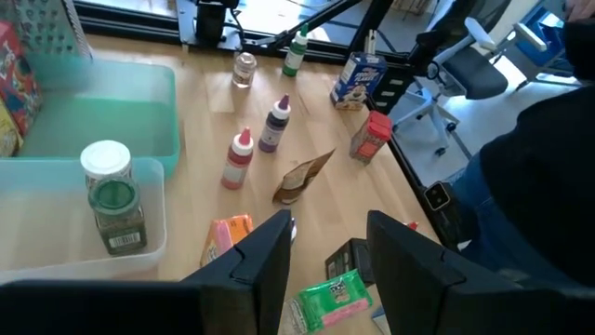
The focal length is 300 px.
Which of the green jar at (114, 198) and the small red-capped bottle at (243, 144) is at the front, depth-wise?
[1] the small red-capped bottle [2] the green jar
[2] the green jar

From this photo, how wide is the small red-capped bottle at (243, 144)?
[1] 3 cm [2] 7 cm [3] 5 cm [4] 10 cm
[1] 3 cm

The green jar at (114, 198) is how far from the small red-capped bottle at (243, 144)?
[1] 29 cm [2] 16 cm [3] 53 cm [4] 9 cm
[2] 16 cm

